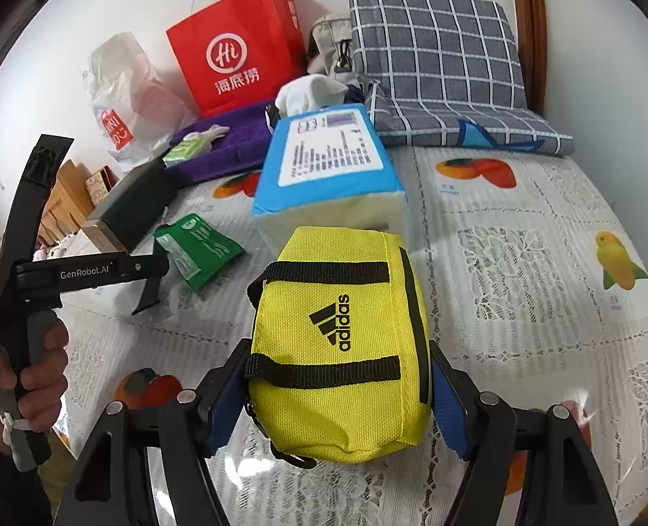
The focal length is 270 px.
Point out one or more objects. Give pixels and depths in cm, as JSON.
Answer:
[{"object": "checked cushion", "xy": [437, 60], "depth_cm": 28.6}, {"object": "fruit-print tablecloth", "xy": [528, 282], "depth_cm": 13.8}, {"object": "blue tissue pack", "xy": [328, 169], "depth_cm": 15.7}]

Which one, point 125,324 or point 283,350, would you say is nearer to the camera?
point 283,350

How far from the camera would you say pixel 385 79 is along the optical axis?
31.5 cm

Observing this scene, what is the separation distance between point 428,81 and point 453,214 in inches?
10.29

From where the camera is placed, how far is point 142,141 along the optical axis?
43.3cm

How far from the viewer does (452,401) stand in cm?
7.0

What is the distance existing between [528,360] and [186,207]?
0.358m

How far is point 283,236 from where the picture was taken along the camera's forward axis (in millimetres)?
159

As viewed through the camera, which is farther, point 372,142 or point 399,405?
point 372,142

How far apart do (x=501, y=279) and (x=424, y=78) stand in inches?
12.78

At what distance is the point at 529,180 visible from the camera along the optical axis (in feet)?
0.656

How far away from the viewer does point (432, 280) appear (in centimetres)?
15.7

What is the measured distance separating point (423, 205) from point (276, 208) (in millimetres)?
121

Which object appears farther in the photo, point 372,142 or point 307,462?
point 372,142

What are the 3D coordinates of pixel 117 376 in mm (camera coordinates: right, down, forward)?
(-174, 91, 159)

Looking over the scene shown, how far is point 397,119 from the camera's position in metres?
0.264

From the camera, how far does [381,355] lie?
0.097m

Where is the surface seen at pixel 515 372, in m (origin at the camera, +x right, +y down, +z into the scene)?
(0.101, 0.058, 0.107)
